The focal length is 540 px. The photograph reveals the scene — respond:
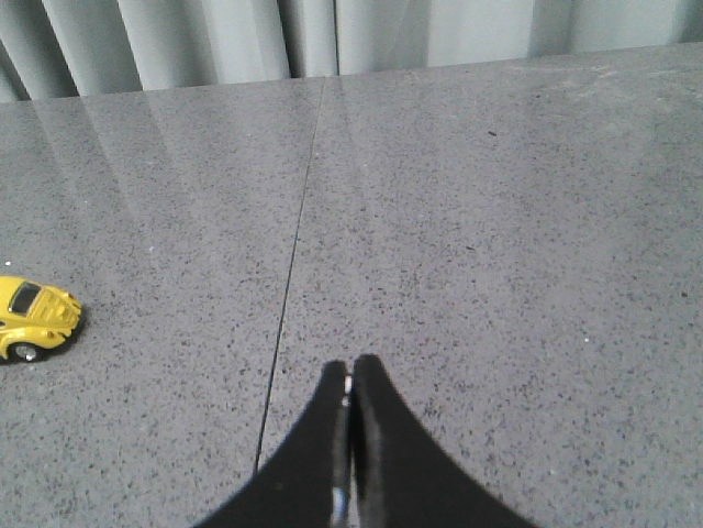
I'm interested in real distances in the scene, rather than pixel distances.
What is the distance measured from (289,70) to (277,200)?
0.295 m

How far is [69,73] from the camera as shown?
0.709 metres

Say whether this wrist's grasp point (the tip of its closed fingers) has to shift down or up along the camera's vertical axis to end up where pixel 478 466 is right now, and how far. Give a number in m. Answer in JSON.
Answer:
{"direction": "down", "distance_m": 0.064}

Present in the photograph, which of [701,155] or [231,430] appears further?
[701,155]

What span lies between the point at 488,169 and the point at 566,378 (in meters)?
0.215

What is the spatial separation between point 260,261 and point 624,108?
0.372 metres

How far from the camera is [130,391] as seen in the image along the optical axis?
0.298 m

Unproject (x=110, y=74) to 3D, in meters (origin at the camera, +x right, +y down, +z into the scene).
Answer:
(-0.304, -0.226, 0.699)

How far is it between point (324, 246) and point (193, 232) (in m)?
0.106

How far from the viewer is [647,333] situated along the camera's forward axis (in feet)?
0.963

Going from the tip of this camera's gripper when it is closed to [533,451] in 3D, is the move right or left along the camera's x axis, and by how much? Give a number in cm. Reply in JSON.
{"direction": "right", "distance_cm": 8.1}

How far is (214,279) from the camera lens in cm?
36.7

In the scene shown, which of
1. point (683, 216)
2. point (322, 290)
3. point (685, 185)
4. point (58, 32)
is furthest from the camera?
point (58, 32)

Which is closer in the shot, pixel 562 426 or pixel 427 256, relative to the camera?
pixel 562 426

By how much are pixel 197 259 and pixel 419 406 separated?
0.198 metres

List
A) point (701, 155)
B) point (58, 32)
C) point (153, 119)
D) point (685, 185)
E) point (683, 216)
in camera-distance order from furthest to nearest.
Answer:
point (58, 32), point (153, 119), point (701, 155), point (685, 185), point (683, 216)

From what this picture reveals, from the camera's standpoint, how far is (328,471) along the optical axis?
2.86 inches

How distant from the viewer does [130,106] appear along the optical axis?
64.0 centimetres

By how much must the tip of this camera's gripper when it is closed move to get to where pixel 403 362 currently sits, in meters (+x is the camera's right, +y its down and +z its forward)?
(0.027, 0.028, 0.178)

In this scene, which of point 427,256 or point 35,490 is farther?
point 427,256

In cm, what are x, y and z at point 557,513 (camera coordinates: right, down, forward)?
(8.6, 10.7, 22.4)

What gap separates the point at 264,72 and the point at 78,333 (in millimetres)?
423

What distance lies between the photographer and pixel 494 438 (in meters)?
0.254

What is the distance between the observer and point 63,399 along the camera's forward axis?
0.977ft

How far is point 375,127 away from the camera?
0.532 metres

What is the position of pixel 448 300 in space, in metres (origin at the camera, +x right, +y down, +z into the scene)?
(0.061, 0.030, 0.328)

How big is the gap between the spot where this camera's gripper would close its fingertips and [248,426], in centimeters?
17.4
